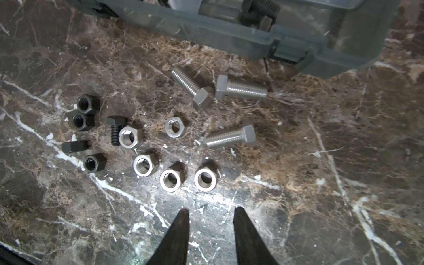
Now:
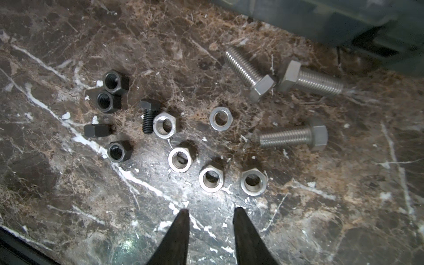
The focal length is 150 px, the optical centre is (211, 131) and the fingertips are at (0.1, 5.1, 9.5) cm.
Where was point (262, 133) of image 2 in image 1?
[208, 136]
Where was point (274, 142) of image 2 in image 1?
[217, 143]
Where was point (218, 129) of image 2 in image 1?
[173, 136]
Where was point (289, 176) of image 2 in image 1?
[238, 172]
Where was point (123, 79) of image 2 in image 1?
[93, 101]
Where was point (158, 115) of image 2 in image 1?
[122, 129]
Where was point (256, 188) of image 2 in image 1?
[209, 184]
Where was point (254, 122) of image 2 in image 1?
[204, 127]
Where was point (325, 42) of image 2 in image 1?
[249, 56]
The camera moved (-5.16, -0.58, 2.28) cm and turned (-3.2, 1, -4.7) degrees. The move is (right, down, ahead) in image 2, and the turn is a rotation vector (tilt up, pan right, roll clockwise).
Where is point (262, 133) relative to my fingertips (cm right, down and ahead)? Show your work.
Same point in image 1: (208, 136)
Lens distortion: small
Without the rotation = (208, 136) rotated by (3.2, -1, 4.7) degrees = (205, 127)
Disparity in x = 205 - 262 = -57 px
Pixels from centre = 205 - 211 = -6 px
Depth = (focal length * move right - pixels from centre * move ahead) / disparity = (150 * (-5.16) - (-6) * 2.28) / (-57) = (-774 - (-13.68)) / (-57) = -760.32 / (-57) = 13.3 cm
Right of the camera = (x - centre x) * depth / focal length = (262 - 211) * 13.3 / 150 = 4.5 cm
Down from the camera = (y - centre y) * depth / focal length = (133 - 131) * 13.3 / 150 = 0.2 cm
From the fingertips = (right, down, depth) - fingertips = (4.5, 0.2, 13.3) - (0.1, 5.1, 9.5) = (4.4, -4.9, 3.8) cm
If I closed now, would that point be between the fingertips? no
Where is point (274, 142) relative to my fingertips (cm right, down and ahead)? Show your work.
Same point in image 1: (217, 143)
Lens distortion: small
Without the rotation = (217, 143) rotated by (3.2, -1, 4.7) degrees = (214, 135)
Disparity in x = 214 - 274 = -60 px
Pixels from centre = 214 - 211 = 3 px
Depth = (focal length * move right - pixels from centre * move ahead) / disparity = (150 * (-5.16) - 3 * 2.28) / (-60) = (-774 - 6.84) / (-60) = -780.84 / (-60) = 13.0 cm
Right of the camera = (x - centre x) * depth / focal length = (274 - 211) * 13.0 / 150 = 5.5 cm
Down from the camera = (y - centre y) * depth / focal length = (142 - 131) * 13.0 / 150 = 1.0 cm
From the fingertips = (right, down, depth) - fingertips = (5.5, 1.0, 13.0) - (0.1, 5.1, 9.5) = (5.4, -4.1, 3.5) cm
If I closed now, would that point be between the fingertips? no
